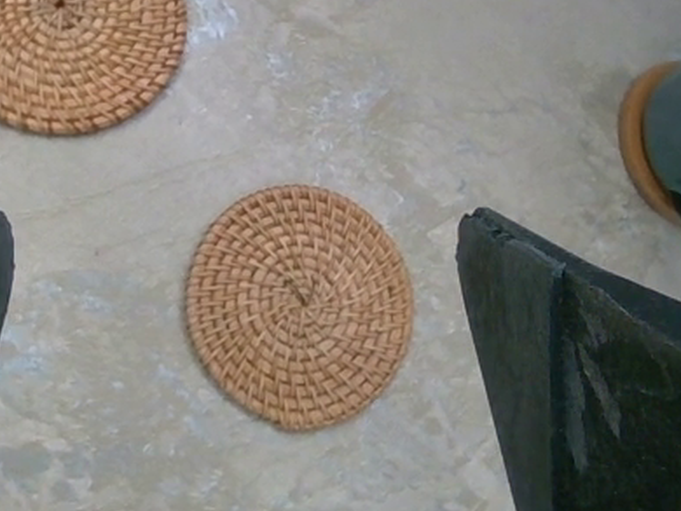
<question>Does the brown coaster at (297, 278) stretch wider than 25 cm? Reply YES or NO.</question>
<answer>NO</answer>
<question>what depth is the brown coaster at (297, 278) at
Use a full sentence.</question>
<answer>The brown coaster at (297, 278) is at a depth of 31.6 cm.</answer>
